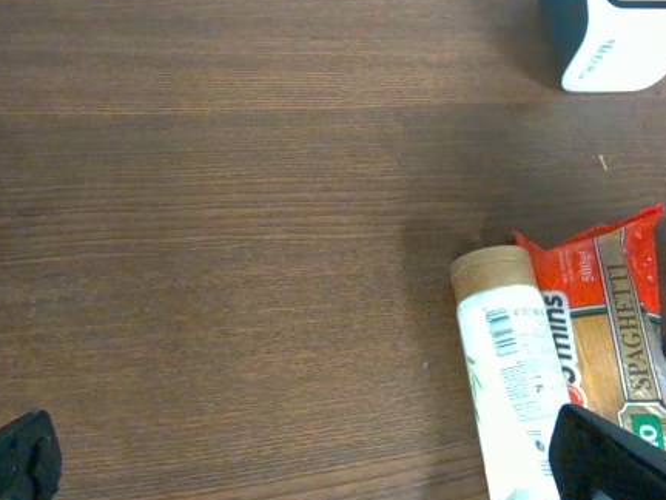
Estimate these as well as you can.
<question>Can you tell how far the surface at (321, 11) is from the camera in inches?</question>
<answer>16.3 inches</answer>
<question>Please report the distance between the lens and the surface at (645, 363). Give it in inches.</question>
<answer>10.9 inches</answer>
<question>What's the camera depth reading for the surface at (136, 290) in inches?</question>
<answer>12.1 inches</answer>
<question>From where the camera stands, is the surface at (90, 440) or the surface at (378, 130) closer?</question>
<answer>the surface at (90, 440)</answer>
<question>Say how much deeper the surface at (210, 269) sits than the surface at (244, 496). Give it in inches.</question>
<answer>1.9 inches</answer>
<question>Between the surface at (136, 290) and the surface at (321, 11), what's the distance in inches?</question>
<answer>10.7 inches</answer>
